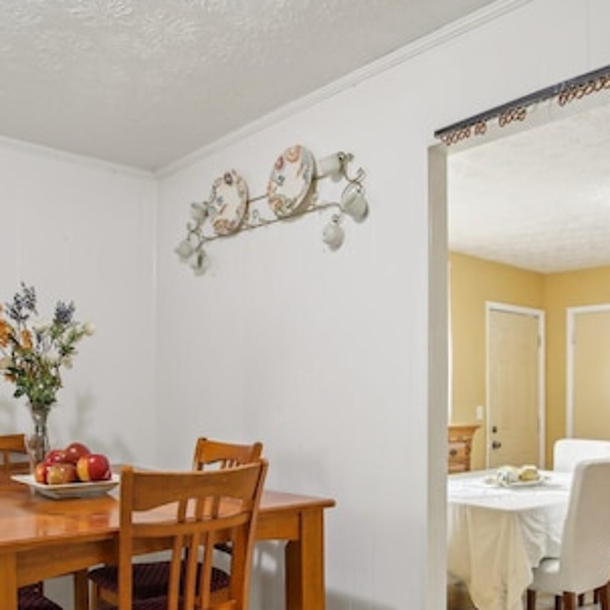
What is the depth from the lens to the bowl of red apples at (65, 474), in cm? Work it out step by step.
Opposite edges: (13, 476), (111, 469)
Real size across the line of sight ≈ 31.9 cm
Size in the image = sqrt((111 - 13)^2 + (476 - 469)^2) = 98 px
Focal length ≈ 680 px
Distance from the camera = focal length * real size / size in the image = 680 * 31.9 / 98 = 221.3 cm
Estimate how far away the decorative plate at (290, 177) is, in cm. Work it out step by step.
Opposite edges: (303, 145), (280, 219)
Real size across the line of sight ≈ 30.5 cm
Size in the image = sqrt((303 - 280)^2 + (219 - 145)^2) = 77 px
Distance from the camera = focal length * real size / size in the image = 680 * 30.5 / 77 = 269.4 cm
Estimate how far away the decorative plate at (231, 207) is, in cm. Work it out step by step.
Opposite edges: (228, 170), (228, 236)
Real size across the line of sight ≈ 30.0 cm
Size in the image = 236 - 170 = 66 px
Distance from the camera = focal length * real size / size in the image = 680 * 30.0 / 66 = 309.1 cm
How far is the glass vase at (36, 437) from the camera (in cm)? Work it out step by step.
Opposite edges: (36, 405), (36, 467)
Real size across the line of sight ≈ 24.4 cm
Size in the image = 467 - 405 = 62 px
Distance from the camera = focal length * real size / size in the image = 680 * 24.4 / 62 = 267.6 cm
